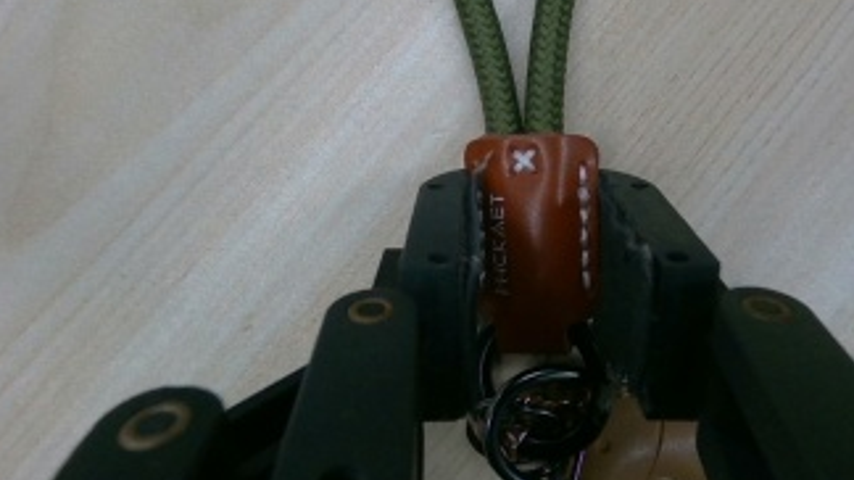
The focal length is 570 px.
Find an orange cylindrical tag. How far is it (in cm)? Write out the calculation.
Location: (536, 170)
Edges: (531, 135), (531, 352)
Apparent size = 352 - 135 = 217 px
Real size: about 3.4 cm
Distance from the camera = focal length * real size / apparent size = 570 * 3.4 / 217 = 8.9 cm
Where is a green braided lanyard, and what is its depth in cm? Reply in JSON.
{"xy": [546, 77], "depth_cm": 10.9}
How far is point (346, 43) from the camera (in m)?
0.115
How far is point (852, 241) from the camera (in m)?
0.113
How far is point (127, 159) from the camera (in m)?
0.114
